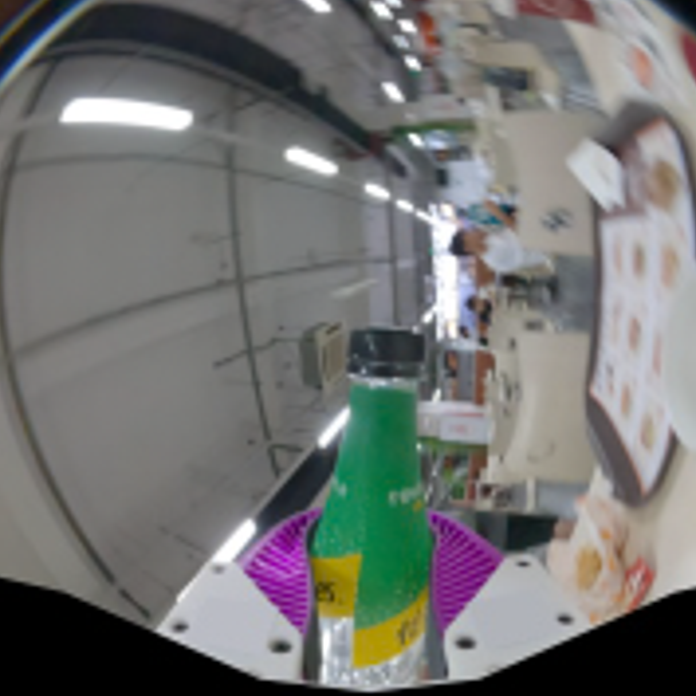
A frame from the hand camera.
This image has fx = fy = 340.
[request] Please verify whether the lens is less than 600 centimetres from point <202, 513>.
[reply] yes
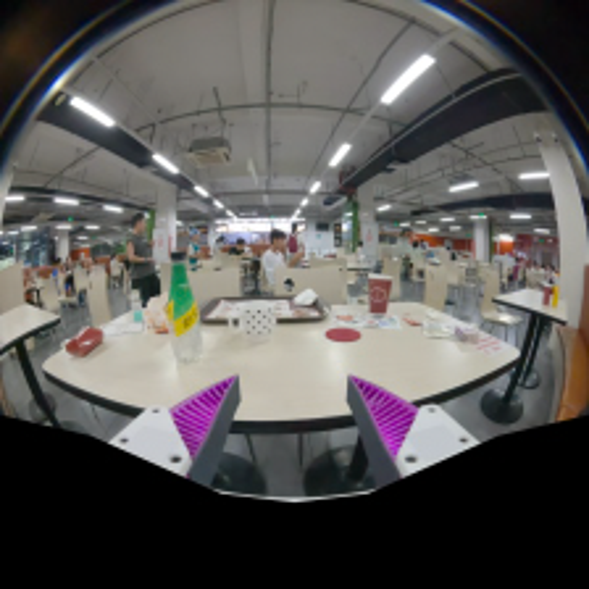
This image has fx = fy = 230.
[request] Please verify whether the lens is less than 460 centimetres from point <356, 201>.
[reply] no
